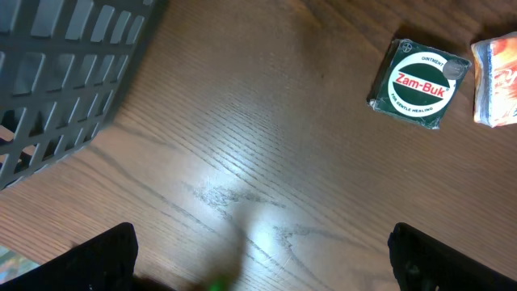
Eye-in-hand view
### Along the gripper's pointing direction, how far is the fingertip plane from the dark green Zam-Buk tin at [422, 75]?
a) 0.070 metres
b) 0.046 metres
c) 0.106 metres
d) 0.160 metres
d) 0.160 metres

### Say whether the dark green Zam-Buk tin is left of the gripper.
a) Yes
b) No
b) No

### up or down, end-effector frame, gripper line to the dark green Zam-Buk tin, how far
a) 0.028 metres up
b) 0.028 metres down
a) 0.028 metres up

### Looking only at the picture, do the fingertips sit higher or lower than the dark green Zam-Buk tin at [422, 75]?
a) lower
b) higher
a) lower

